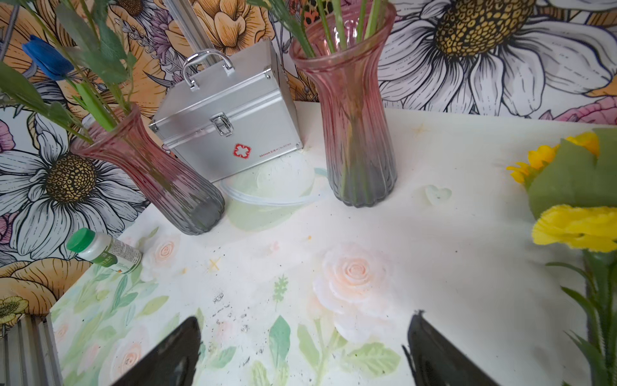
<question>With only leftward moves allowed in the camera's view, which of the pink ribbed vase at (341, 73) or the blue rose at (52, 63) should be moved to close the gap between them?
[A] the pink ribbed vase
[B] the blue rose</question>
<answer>A</answer>
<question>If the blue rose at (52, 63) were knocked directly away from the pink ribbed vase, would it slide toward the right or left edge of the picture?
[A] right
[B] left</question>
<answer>B</answer>
